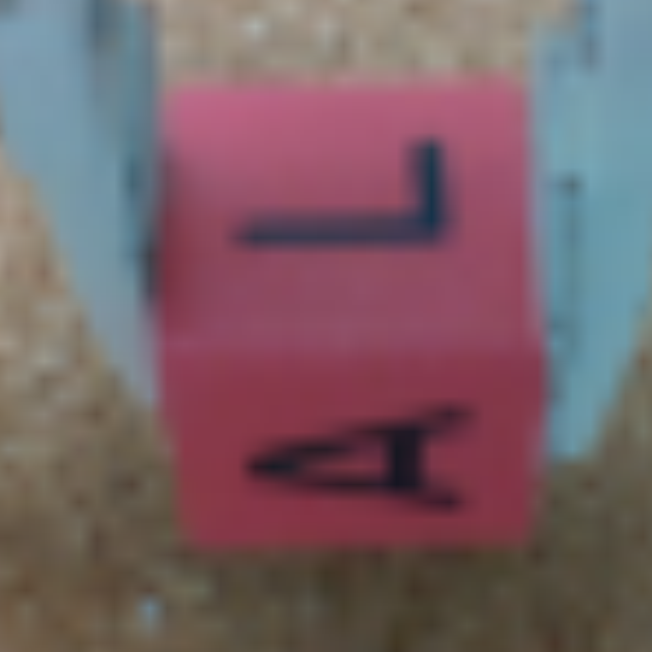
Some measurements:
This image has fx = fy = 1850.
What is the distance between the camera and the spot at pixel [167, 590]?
about 20.2 cm
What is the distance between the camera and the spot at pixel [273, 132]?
about 18.6 cm
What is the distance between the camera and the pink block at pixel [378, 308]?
about 17.4 cm
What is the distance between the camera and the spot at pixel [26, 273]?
about 23.1 cm
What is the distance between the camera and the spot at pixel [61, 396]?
about 21.9 cm
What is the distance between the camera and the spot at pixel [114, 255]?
about 16.8 cm
